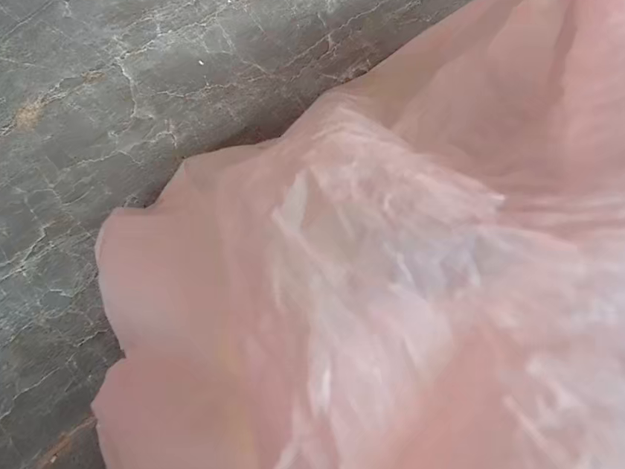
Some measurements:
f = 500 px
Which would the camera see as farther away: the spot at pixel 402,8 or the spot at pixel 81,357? The spot at pixel 402,8.
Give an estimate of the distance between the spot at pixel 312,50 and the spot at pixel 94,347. 21.8 cm.
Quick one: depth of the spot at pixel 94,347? 26.3 cm.
